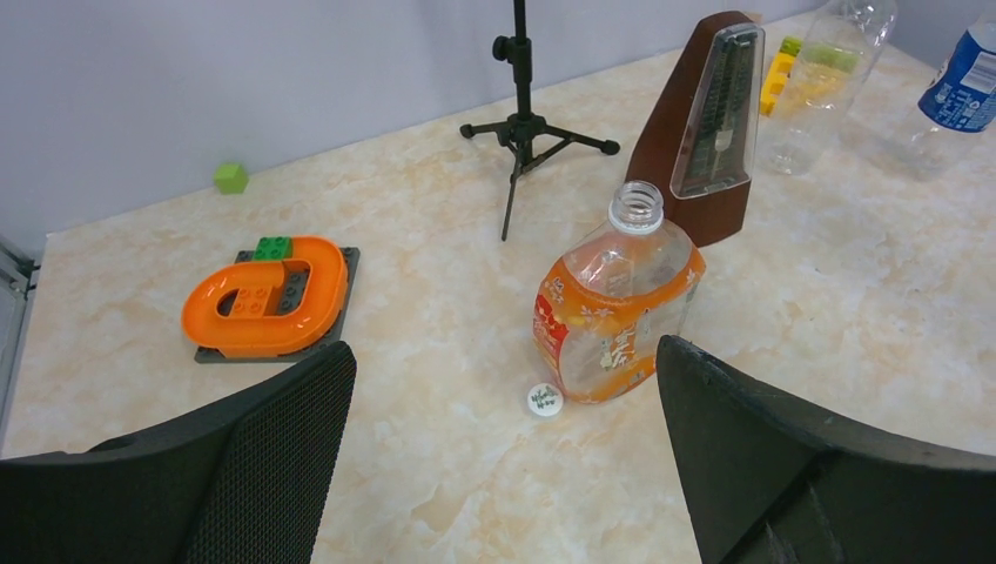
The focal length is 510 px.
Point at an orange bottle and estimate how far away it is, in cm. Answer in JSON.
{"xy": [617, 311], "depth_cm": 30.8}
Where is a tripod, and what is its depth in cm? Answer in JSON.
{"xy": [523, 123], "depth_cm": 52.3}
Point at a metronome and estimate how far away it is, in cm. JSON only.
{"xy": [705, 129], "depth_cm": 42.3}
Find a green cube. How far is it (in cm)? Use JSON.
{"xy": [230, 178], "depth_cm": 58.2}
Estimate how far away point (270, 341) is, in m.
0.44
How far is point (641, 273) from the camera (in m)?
0.31
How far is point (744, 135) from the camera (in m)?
0.44
